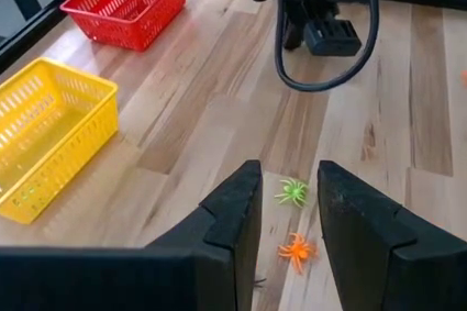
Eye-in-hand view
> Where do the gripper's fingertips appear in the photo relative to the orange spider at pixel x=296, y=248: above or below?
The gripper's fingertips appear above the orange spider at pixel x=296, y=248 in the photo.
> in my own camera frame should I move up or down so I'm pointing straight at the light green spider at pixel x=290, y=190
In the camera picture, the jaws need to travel toward the light green spider at pixel x=290, y=190 by going down.
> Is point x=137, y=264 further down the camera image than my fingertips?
Yes.
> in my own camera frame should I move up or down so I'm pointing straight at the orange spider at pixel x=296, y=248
In the camera picture, the jaws need to travel toward the orange spider at pixel x=296, y=248 by going down.
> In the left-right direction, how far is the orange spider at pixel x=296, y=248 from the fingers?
The TCP must translate sideways to align with the orange spider at pixel x=296, y=248, by 0.019 m to the right.
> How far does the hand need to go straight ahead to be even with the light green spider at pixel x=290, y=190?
In the pointing direction, the distance still to close between the jaws and the light green spider at pixel x=290, y=190 is 0.194 m.
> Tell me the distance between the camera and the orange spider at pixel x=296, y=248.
From the lens, the orange spider at pixel x=296, y=248 is about 0.298 m away.
